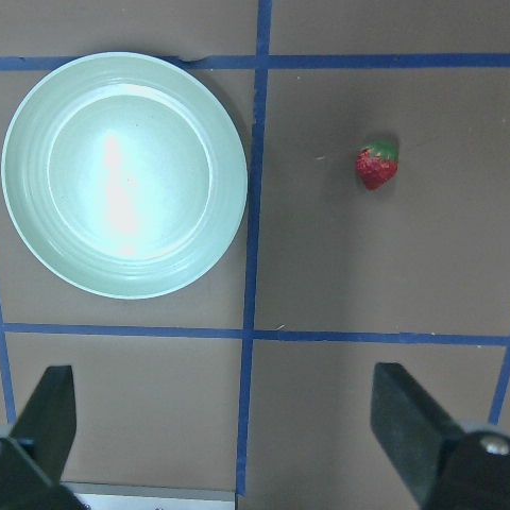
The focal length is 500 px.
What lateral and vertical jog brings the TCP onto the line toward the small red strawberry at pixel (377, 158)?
Right: 5.0 inches, up: 2.5 inches
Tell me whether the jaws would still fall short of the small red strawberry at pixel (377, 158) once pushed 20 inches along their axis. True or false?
False
